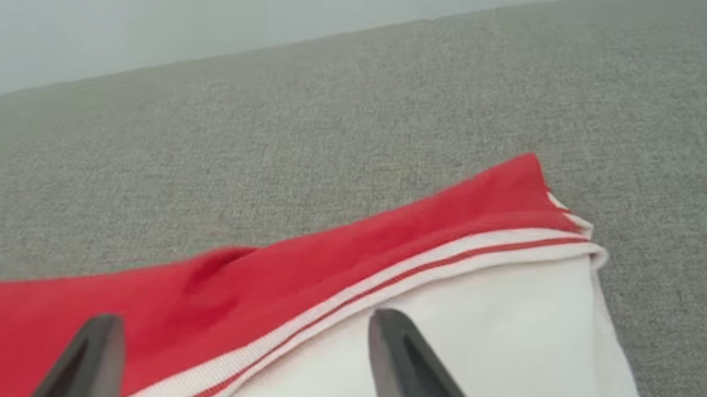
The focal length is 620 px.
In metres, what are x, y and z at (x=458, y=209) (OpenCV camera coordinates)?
(0.029, 0.003, 0.183)

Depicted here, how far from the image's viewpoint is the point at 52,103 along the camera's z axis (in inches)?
14.68

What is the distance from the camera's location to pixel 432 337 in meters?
0.149

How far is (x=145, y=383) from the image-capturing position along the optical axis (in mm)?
151

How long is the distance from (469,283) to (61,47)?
22.56 inches

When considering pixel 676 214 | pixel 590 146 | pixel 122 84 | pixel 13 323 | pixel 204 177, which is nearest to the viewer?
pixel 13 323

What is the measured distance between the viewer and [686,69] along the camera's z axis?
270 millimetres

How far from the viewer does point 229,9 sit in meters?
0.566

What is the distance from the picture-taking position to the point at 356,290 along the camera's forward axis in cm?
16.0

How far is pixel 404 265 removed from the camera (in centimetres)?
16.3

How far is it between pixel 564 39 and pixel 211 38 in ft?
1.188

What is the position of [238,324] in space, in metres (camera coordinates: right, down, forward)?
(-0.031, 0.035, 0.165)

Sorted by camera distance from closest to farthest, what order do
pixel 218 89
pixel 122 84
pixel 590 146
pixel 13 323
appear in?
1. pixel 13 323
2. pixel 590 146
3. pixel 218 89
4. pixel 122 84

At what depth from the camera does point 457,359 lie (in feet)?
0.475

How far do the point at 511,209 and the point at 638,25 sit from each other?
0.585 ft

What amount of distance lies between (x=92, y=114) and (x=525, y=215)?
26.5 centimetres

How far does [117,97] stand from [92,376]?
31.3cm

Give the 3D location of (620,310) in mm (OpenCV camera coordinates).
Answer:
(72, 31, 175)

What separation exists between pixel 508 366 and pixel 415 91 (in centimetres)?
17.4

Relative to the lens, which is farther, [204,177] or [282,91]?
[282,91]

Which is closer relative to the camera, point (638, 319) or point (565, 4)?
point (638, 319)

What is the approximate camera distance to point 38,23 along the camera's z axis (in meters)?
0.588

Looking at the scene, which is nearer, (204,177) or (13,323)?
(13,323)
